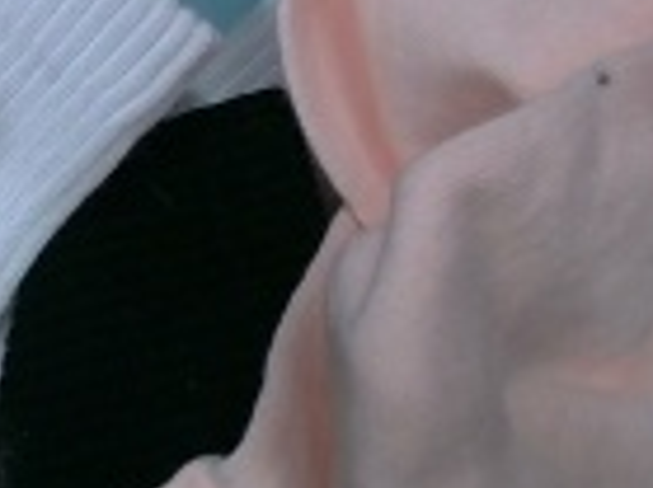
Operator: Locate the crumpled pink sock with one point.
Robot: [537, 335]
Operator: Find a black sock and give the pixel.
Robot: [138, 316]
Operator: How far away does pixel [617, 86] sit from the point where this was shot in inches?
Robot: 4.3
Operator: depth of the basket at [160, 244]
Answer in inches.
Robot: not in view
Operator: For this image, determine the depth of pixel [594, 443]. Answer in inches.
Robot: 5.3
